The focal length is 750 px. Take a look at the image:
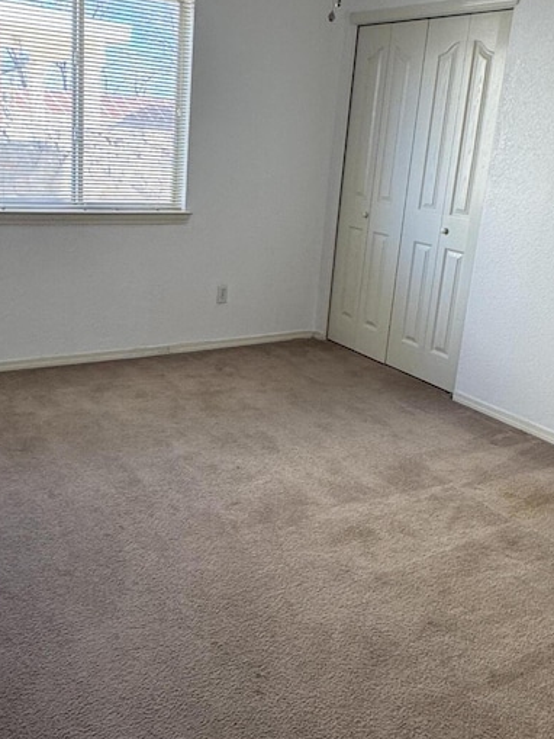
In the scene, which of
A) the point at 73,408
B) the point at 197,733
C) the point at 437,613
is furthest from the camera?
the point at 73,408

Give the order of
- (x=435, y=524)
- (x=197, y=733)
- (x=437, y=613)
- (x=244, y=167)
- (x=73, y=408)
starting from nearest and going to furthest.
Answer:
(x=197, y=733) < (x=437, y=613) < (x=435, y=524) < (x=73, y=408) < (x=244, y=167)

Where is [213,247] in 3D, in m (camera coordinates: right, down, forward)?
(-0.40, -0.78, 4.74)

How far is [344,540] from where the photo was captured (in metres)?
2.77

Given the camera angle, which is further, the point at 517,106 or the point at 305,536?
the point at 517,106

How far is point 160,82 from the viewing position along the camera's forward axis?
4.28 m

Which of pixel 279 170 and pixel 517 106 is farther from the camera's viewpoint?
pixel 279 170

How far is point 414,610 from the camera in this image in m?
2.41

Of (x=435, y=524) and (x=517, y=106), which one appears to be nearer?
(x=435, y=524)

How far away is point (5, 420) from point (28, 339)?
2.64 feet

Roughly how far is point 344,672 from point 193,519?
3.02 ft

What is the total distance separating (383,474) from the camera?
132 inches

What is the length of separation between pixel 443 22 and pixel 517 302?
1.63m

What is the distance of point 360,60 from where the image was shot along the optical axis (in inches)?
189

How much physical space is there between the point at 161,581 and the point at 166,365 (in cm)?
228

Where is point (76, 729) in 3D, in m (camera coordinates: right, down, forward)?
(-0.49, 0.88, 1.84)

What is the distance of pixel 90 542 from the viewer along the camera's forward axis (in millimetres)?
2627

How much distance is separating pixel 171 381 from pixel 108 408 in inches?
22.3

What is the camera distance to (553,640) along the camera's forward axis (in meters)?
2.34

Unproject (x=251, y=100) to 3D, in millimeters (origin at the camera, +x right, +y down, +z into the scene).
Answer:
(-161, -1667, 4608)

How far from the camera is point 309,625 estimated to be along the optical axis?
2297mm

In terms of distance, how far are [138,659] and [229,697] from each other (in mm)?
284

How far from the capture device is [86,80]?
4029mm
